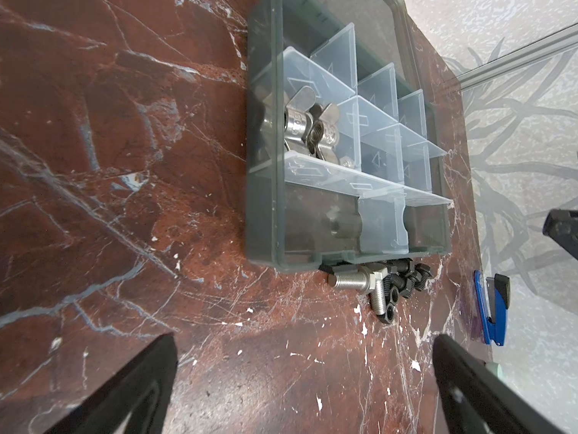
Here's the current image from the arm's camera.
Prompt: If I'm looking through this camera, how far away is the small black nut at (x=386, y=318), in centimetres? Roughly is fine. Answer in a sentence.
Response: The camera's distance to the small black nut at (x=386, y=318) comes out to 29 centimetres.

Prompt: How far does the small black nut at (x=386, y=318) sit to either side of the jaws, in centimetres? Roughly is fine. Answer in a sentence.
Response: I need to move sideways to line up with the small black nut at (x=386, y=318), and the move is 9 centimetres to the right.

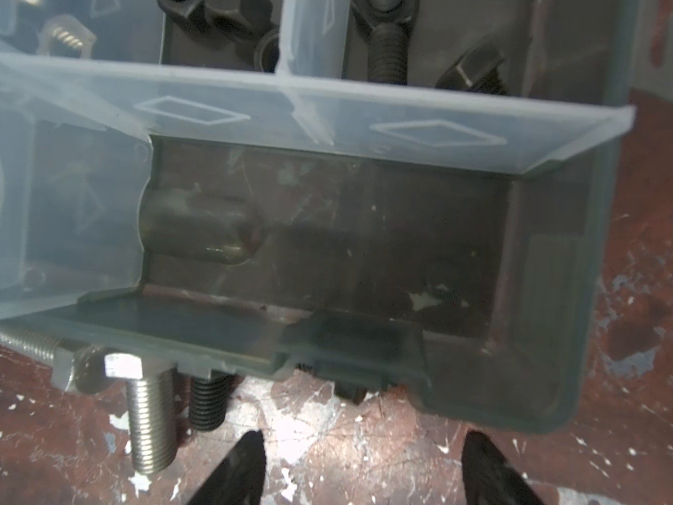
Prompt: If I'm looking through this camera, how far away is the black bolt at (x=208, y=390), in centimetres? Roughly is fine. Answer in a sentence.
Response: The camera's distance to the black bolt at (x=208, y=390) comes out to 12 centimetres.

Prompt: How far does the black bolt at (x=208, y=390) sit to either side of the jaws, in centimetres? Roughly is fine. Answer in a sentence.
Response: I need to move sideways to line up with the black bolt at (x=208, y=390), and the move is 5 centimetres to the left.

